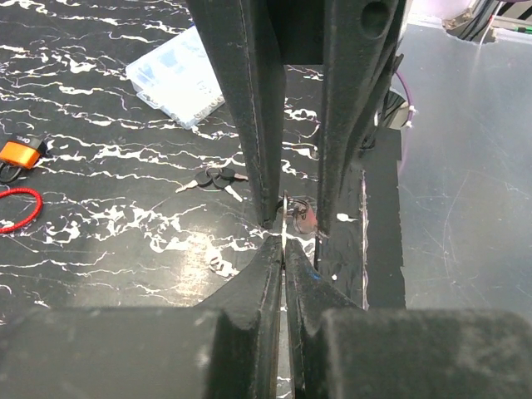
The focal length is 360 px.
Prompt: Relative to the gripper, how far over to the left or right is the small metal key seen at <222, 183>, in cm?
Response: Left 9.1 centimetres.

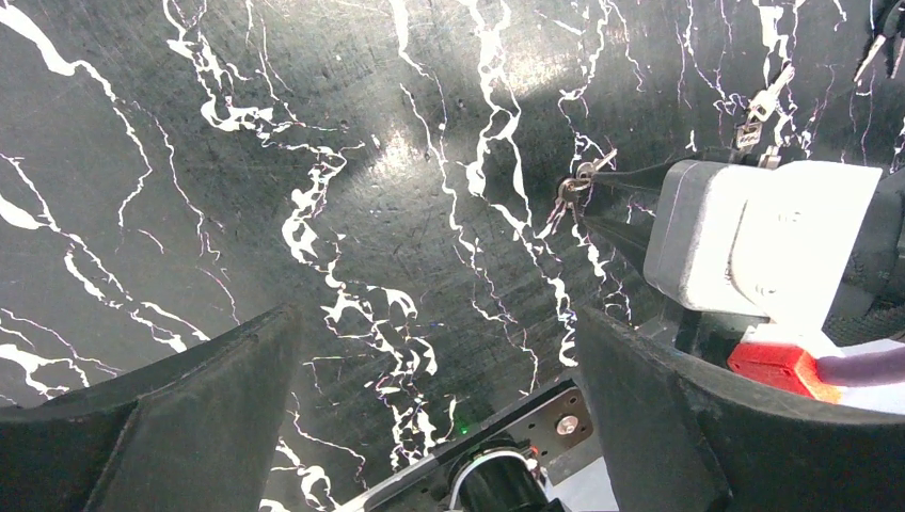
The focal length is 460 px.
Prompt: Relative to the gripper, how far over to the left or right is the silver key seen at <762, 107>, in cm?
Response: Right 22.6 centimetres.

